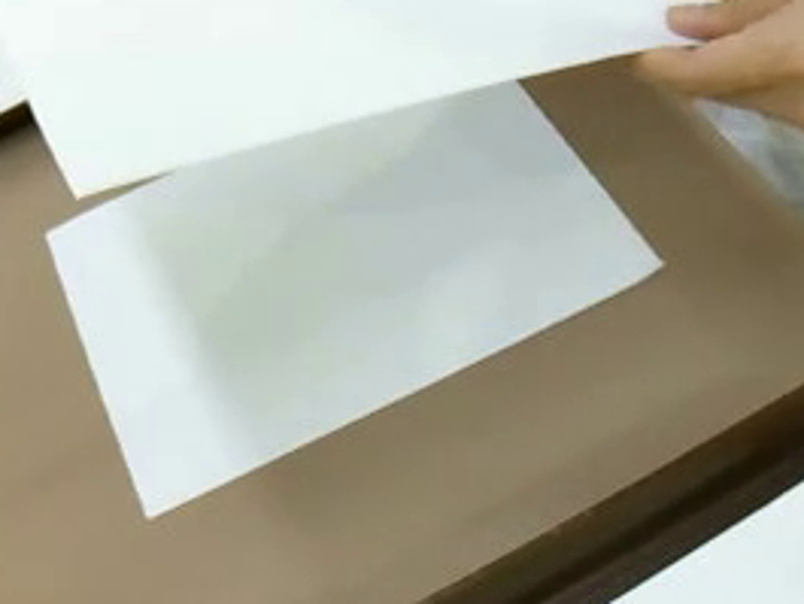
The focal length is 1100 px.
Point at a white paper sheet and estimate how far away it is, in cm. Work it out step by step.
Location: (262, 298)
Edges: (95, 375), (569, 150)
Apparent span = √((569 - 95)² + (375 - 150)²) = 525 px
Actual span ≈ 29.3 cm
Depth = focal length · actual span / apparent span = 1100 · 29.3 / 525 = 61.4 cm
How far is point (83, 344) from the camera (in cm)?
58.9
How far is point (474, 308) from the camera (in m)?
0.567
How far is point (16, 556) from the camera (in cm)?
52.9
